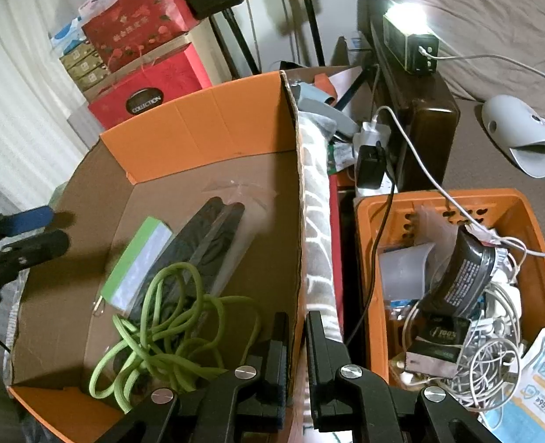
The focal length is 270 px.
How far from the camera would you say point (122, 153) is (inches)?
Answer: About 11.9 inches
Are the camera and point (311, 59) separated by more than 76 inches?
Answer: No
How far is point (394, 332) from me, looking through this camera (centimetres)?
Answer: About 27.3 centimetres
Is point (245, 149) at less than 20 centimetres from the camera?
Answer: No
